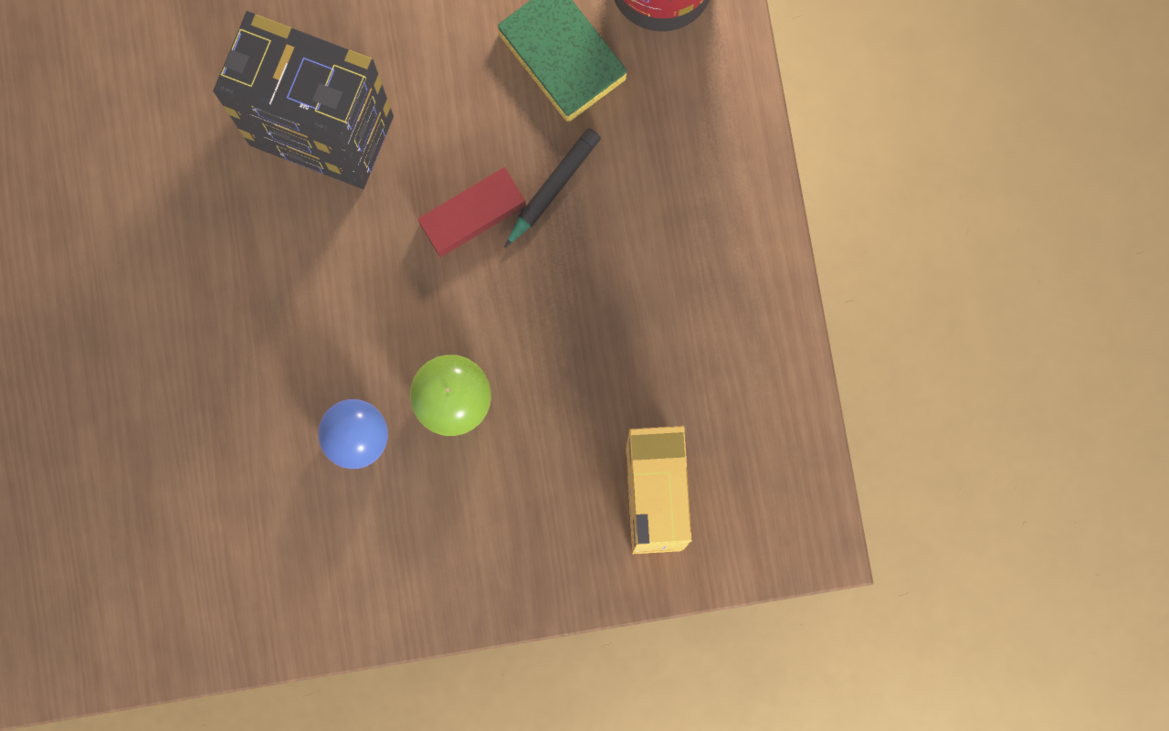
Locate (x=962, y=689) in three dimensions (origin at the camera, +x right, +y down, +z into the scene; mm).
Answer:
(435, 373, 2555)

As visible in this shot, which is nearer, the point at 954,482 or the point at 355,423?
the point at 355,423

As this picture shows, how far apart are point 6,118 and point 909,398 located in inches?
45.61

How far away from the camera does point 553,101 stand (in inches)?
73.13

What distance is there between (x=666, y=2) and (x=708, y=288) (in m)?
0.24

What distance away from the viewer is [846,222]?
262.5 centimetres

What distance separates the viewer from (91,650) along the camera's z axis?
1815 mm

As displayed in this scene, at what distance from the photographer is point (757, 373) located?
184.4 centimetres

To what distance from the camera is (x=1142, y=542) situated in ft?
8.45

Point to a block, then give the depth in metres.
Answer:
(472, 212), 1.837 metres

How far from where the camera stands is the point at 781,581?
1822 millimetres

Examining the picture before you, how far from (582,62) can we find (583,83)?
0.059 feet

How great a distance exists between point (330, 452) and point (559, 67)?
373 mm

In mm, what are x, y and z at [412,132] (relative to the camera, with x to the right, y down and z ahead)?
(-145, -196, 1870)

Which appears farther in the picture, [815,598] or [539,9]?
[815,598]

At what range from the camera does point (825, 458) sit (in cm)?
183.5

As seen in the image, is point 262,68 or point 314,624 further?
point 314,624

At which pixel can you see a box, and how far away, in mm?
(305, 100), 1684 mm

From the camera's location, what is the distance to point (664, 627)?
2565 millimetres
